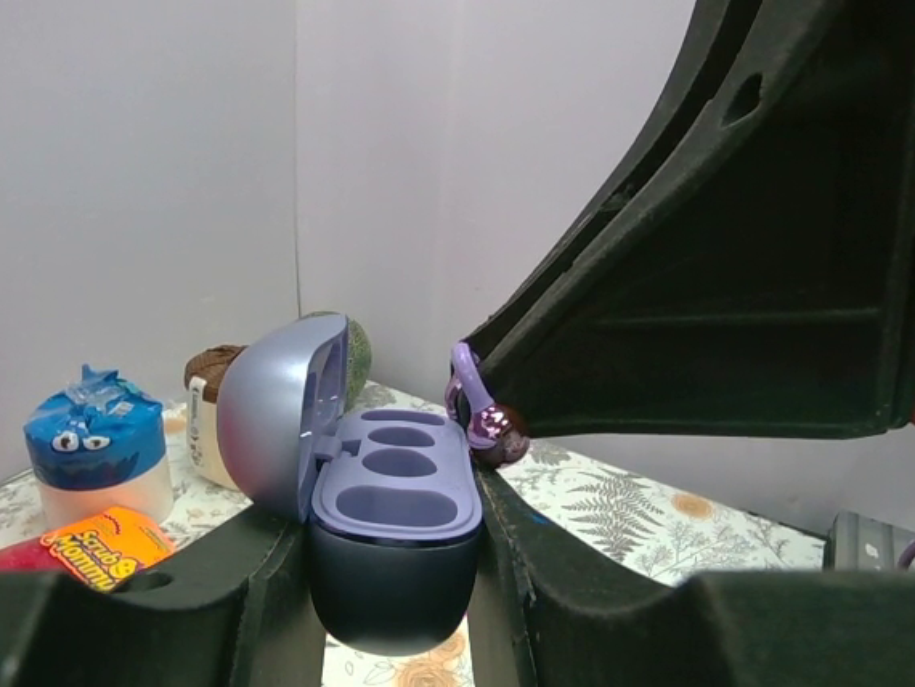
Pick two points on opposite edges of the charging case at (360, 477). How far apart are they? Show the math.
Real span ≈ 5.4 cm
Edges: (272, 335), (456, 629)
Span in the image = √((456 − 272)² + (629 − 335)²) = 347 px
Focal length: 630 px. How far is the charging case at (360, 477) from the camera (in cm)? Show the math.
Distance from the camera = focal length × real span / span in the image = 630 × 5.4 / 347 = 9.8 cm
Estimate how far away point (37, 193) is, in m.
0.61
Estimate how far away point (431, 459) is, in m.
0.11
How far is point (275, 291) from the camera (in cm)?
92.6
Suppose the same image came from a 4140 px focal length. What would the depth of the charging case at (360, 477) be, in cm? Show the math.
Distance from the camera = focal length × real span / span in the image = 4140 × 5.4 / 347 = 64.4 cm
